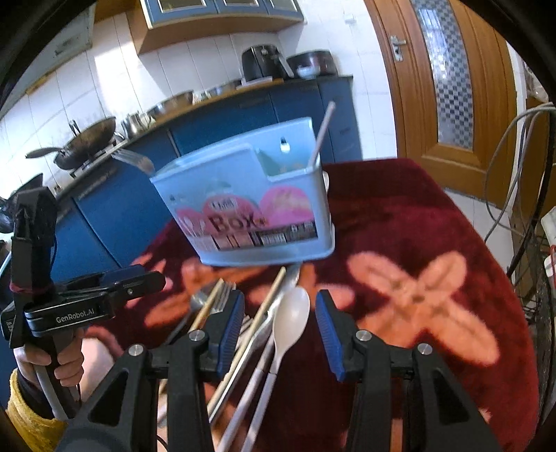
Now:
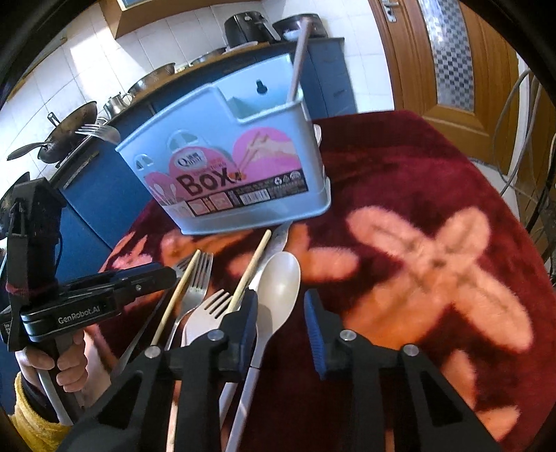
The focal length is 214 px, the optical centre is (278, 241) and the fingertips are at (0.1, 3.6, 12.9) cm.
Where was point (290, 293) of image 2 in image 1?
[301, 319]
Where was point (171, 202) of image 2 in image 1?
[197, 235]
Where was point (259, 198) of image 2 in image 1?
[277, 240]
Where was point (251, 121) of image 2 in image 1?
[278, 181]
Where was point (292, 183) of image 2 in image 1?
[305, 231]
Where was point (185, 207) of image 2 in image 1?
[210, 241]
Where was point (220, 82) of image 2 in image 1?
[250, 136]
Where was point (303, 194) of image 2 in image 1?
[313, 240]
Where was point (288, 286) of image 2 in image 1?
[300, 313]
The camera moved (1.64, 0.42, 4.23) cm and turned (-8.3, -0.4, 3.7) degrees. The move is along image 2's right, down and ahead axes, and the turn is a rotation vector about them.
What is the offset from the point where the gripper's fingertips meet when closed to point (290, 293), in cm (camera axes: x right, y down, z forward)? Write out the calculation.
In image 1: (301, 319)
Lens distortion: too large to triangulate
Depth by eye ≈ 13.9 cm
Right of the camera = (x − centre x) × depth ÷ focal length = (290 − 278) × 13.9 ÷ 214 = 0.8 cm
Down from the camera = (y − centre y) × depth ÷ focal length = (293 − 241) × 13.9 ÷ 214 = 3.4 cm
Offset = (right, down, depth) − fingertips = (0.8, 3.4, 13.9) − (0.1, 3.6, 12.9) = (0.7, -0.2, 1.0) cm
Is that point where the fingertips would close? maybe
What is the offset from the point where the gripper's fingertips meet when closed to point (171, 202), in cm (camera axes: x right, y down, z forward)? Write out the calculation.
In image 1: (197, 235)
Lens distortion: too large to triangulate
Depth by eye ≈ 20.8 cm
Right of the camera ≈ -11.6 cm
Down from the camera ≈ -4.3 cm
Offset = (right, down, depth) − fingertips = (-11.6, -4.3, 20.8) − (0.1, 3.6, 12.9) = (-11.7, -7.9, 7.9) cm
Is that point where the fingertips would close? no
